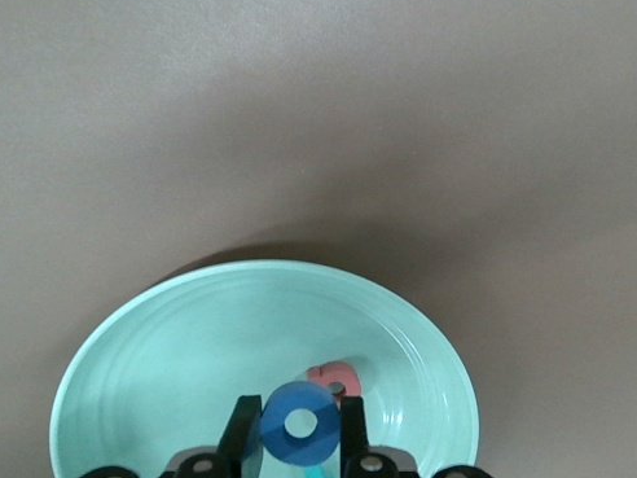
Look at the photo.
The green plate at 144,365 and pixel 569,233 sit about 0.213 meters from each other.
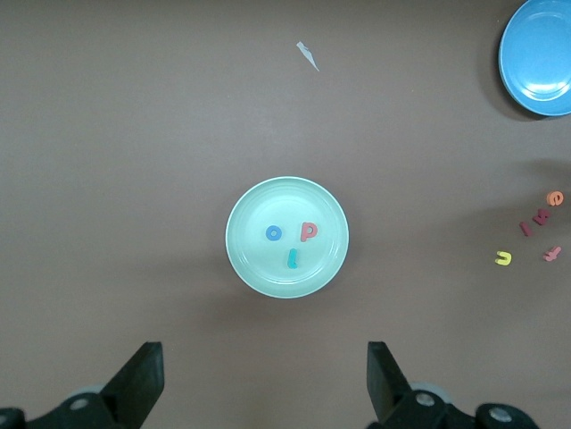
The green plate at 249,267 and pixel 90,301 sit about 0.268 meters from each other.
